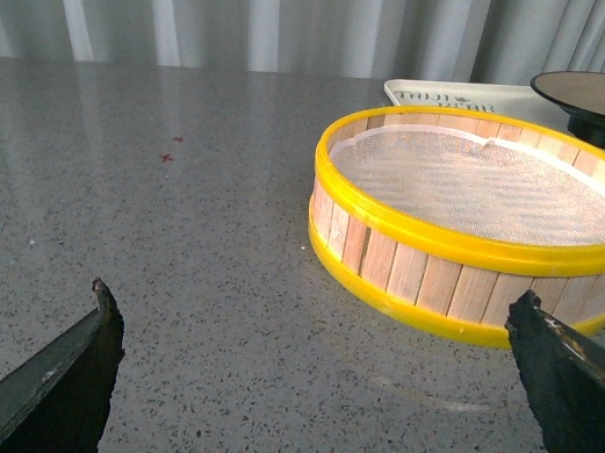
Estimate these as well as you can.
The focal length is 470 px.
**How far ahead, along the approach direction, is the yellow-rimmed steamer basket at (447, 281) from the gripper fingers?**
11.9 cm in the pointing direction.

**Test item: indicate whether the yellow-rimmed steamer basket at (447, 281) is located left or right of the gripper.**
It's right for the yellow-rimmed steamer basket at (447, 281).

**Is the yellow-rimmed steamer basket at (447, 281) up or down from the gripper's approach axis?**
Move down.

